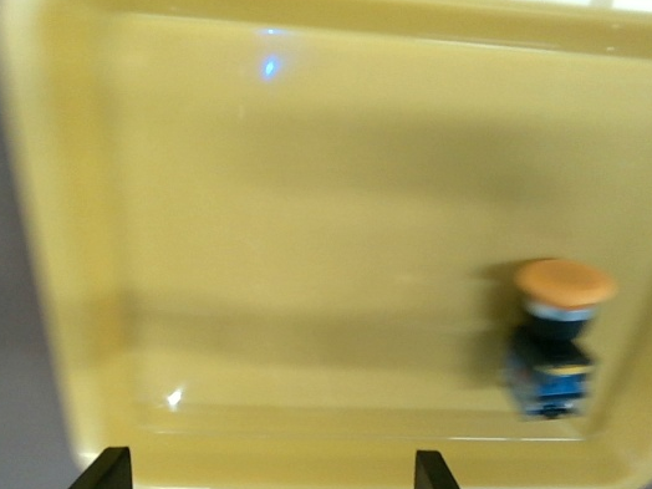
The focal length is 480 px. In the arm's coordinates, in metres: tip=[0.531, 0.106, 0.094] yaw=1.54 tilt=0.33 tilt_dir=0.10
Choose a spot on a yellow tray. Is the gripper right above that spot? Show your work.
Yellow tray: at (283, 235)
Spot straight below the gripper: (279, 321)
Offset right in the picture ≈ 0.003 m
Offset up in the picture ≈ 0.048 m
Picture right, in the arm's axes = (cos(yaw), sin(yaw)) = (cos(1.54), sin(1.54)) = (0.031, 1.000)
Picture up, in the arm's axes = (-sin(yaw), cos(yaw)) = (-1.000, 0.031)
Move = offset right × picture right + offset up × picture up = 0.003 × (0.031, 1.000) + 0.048 × (-1.000, 0.031) = (-0.048, 0.004) m
Goal = tip + move = (0.531, 0.106) + (-0.048, 0.004) = (0.483, 0.110) m
Length of the move = √((-0.048)² + 0.004²) = 0.048 m
Lined up (within 0.02 m)? 0.048 ≥ 0.02, so no
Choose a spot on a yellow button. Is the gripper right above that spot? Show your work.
Yellow button: at (559, 336)
Spot straight below the gripper: (279, 321)
Offset right in the picture ≈ 0.132 m
Offset up in the picture ≈ 0.005 m, after correcting for the viewing angle (in raw pixels, the point is below the landing spot)
Picture right, in the arm's axes = (cos(yaw), sin(yaw)) = (cos(1.54), sin(1.54)) = (0.031, 1.000)
Picture up, in the arm's axes = (-sin(yaw), cos(yaw)) = (-1.000, 0.031)
Move = offset right × picture right + offset up × picture up = 0.132 × (0.031, 1.000) + 0.005 × (-1.000, 0.031) = (-0.001, 0.132) m
Goal = tip + move = (0.531, 0.106) + (-0.001, 0.132) = (0.530, 0.238) m
Length of the move = √((-0.001)² + 0.132²) = 0.132 m
Lined up (within 0.02 m)? 0.132 ≥ 0.02, so no
